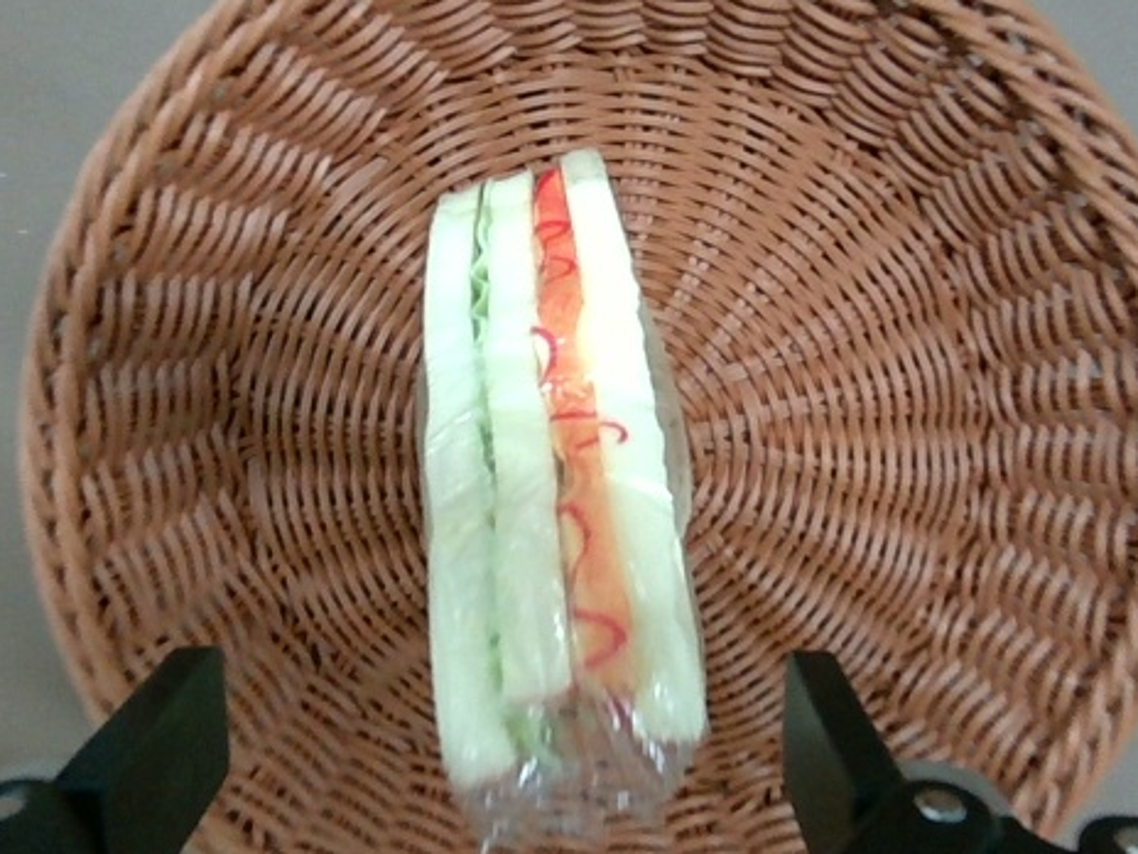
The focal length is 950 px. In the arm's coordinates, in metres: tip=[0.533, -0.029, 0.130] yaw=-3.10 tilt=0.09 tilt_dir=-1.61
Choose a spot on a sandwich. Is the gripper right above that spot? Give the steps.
Sandwich: at (550, 499)
Where the gripper would land: (512, 664)
Offset right in the image ≈ 0.007 m
Offset up in the image ≈ 0.025 m
Image right, in the arm's axes = (cos(yaw), sin(yaw)) = (cos(-3.10), sin(-3.10)) = (-0.999, -0.042)
Image up, in the arm's axes = (-sin(yaw), cos(yaw)) = (0.042, -0.999)
Move = offset right × image right + offset up × image up = 0.007 × (-0.999, -0.042) + 0.025 × (0.042, -0.999) = (-0.006, -0.025) m
Goal = tip + move = (0.533, -0.029) + (-0.006, -0.025) = (0.527, -0.054) m
Length of the move = √((-0.006)² + (-0.025)²) = 0.026 m
Lined up (within 0.02 m)? 0.026 ≥ 0.02, so no
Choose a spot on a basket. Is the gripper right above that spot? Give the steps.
Basket: at (920, 249)
Where the gripper would land: (512, 664)
Offset right in the image ≈ 0.110 m
Offset up in the image ≈ 0.074 m
Image right, in the arm's axes = (cos(yaw), sin(yaw)) = (cos(-3.10), sin(-3.10)) = (-0.999, -0.042)
Image up, in the arm's axes = (-sin(yaw), cos(yaw)) = (0.042, -0.999)
Move = offset right × image right + offset up × image up = 0.110 × (-0.999, -0.042) + 0.074 × (0.042, -0.999) = (-0.107, -0.079) m
Goal = tip + move = (0.533, -0.029) + (-0.107, -0.079) = (0.426, -0.108) m
Length of the move = √((-0.107)² + (-0.079)²) = 0.133 m
Lined up (within 0.02 m)? 0.133 ≥ 0.02, so no
